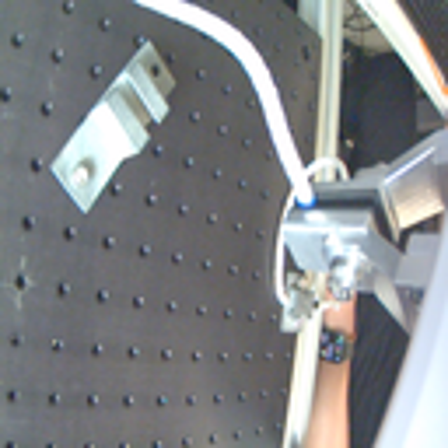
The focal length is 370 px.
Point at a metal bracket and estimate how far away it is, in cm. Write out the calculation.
Pixel: (113, 131)
Opposite edges: (69, 190), (164, 68)
Apparent span = sqrt((164 - 69)**2 + (190 - 68)**2) = 155 px
Physical span ~ 8.5 cm
Depth = focal length * physical span / apparent span = 370 * 8.5 / 155 = 20.3 cm
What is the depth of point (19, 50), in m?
0.179
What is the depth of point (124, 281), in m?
0.223
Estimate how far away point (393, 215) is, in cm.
12.2
